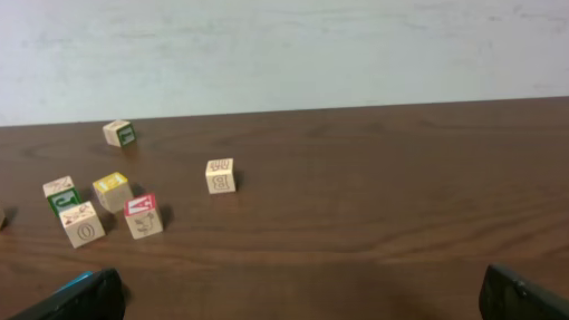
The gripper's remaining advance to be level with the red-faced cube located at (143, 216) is 22.9 cm.
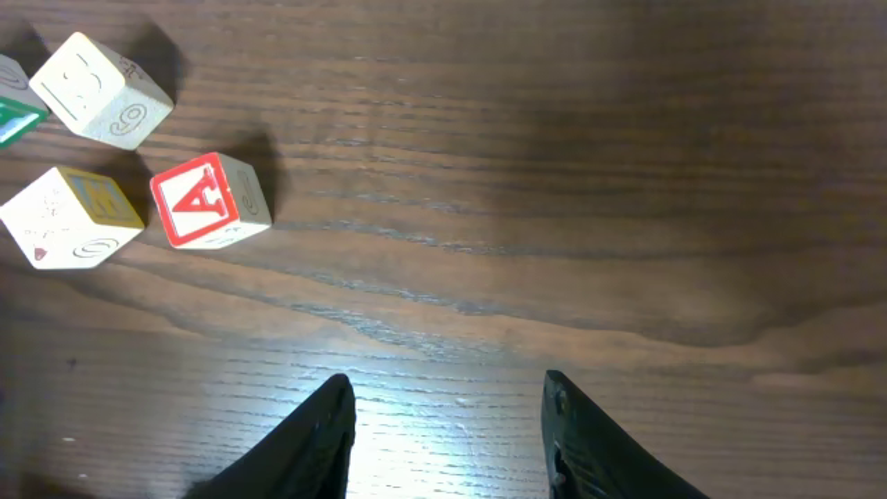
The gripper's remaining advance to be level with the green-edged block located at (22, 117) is 13.4 cm.
